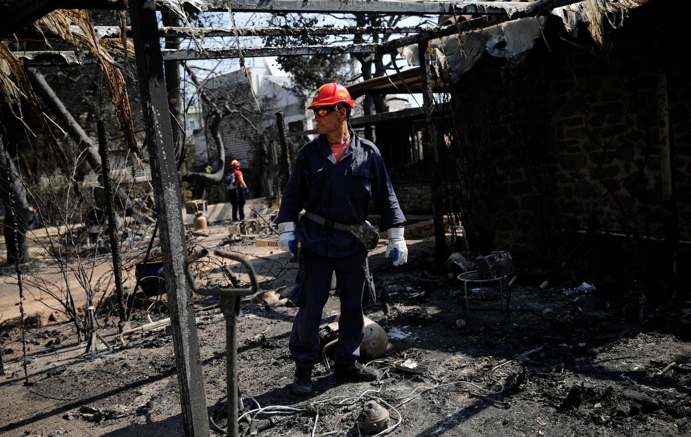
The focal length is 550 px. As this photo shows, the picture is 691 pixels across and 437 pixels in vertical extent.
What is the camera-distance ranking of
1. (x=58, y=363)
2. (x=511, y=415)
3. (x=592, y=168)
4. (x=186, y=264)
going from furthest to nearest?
(x=592, y=168), (x=58, y=363), (x=511, y=415), (x=186, y=264)

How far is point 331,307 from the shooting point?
264 inches

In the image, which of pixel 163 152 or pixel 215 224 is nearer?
pixel 163 152

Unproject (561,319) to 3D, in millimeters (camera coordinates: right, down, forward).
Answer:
(2119, 991, 5383)

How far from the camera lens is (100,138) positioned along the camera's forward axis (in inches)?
244

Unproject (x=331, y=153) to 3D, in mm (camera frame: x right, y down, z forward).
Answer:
(-103, -495, 4160)

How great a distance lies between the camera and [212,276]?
9.28 m

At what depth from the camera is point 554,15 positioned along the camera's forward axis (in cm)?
628

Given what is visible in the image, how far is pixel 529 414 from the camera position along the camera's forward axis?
3555mm

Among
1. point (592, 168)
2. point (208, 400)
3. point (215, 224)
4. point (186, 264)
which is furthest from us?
point (215, 224)

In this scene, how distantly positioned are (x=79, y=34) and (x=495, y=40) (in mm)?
4893

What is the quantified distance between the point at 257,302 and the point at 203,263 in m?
1.04

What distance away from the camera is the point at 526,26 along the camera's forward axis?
269 inches

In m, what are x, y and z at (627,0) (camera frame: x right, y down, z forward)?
(3.13, -2.41, 6.09)

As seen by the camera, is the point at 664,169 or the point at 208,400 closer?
the point at 208,400

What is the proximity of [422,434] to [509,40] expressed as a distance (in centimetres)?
524

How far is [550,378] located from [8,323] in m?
6.70

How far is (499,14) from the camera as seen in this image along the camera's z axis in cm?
598

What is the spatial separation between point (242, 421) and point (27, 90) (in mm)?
3234

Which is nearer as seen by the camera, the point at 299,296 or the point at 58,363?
the point at 299,296

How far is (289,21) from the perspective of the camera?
15.3 m

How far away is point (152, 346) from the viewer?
18.9ft

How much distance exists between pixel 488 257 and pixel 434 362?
3.96 ft
